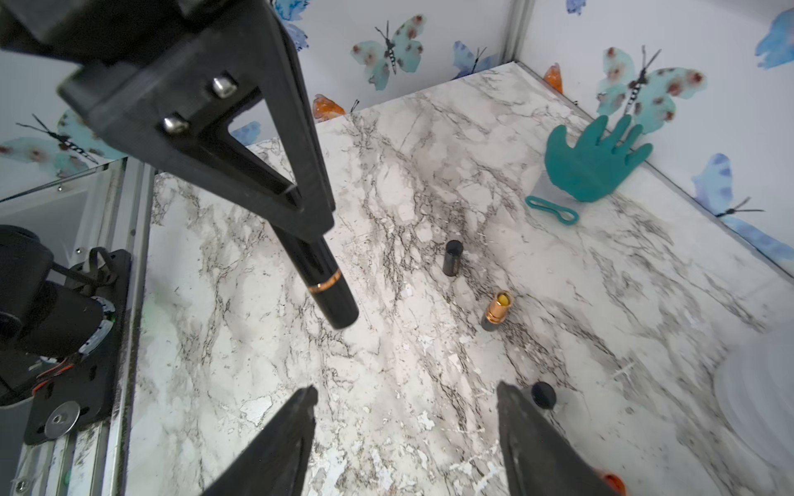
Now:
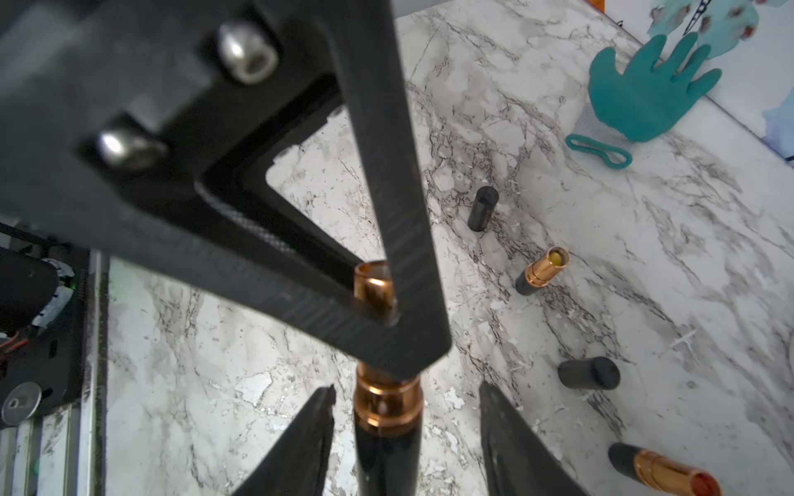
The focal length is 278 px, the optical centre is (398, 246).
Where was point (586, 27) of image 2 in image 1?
[545, 107]
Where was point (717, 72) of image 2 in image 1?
[649, 146]
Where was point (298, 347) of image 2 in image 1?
[296, 374]
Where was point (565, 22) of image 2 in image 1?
[528, 103]
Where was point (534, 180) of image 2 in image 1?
[499, 234]
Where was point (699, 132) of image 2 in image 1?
[638, 193]
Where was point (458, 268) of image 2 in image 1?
[433, 307]
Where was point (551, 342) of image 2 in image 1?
[510, 371]
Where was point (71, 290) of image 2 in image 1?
[111, 323]
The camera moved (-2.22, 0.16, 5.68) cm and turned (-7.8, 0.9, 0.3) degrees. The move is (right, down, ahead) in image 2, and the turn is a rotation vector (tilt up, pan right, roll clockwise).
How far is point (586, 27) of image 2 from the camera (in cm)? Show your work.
Same point in image 1: (545, 107)
Lens distortion: small, but non-square pixels can throw off triangulation
Depth by eye ≈ 40.8 cm
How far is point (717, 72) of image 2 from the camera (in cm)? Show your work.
Same point in image 1: (649, 146)
Lens distortion: small, but non-square pixels can throw off triangulation
Depth by eye ≈ 33.3 cm
